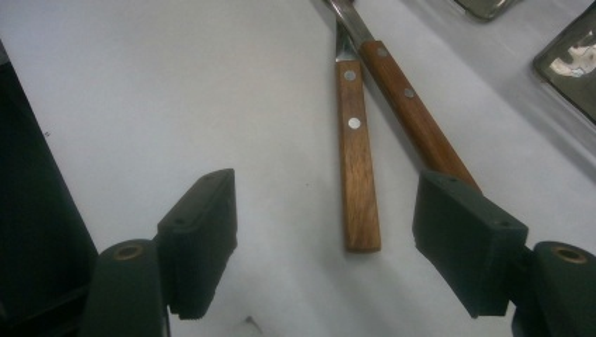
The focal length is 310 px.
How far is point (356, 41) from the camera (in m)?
0.168
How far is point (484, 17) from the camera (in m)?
0.177
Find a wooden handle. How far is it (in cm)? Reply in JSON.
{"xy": [360, 216], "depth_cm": 13.8}
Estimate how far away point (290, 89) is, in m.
0.171
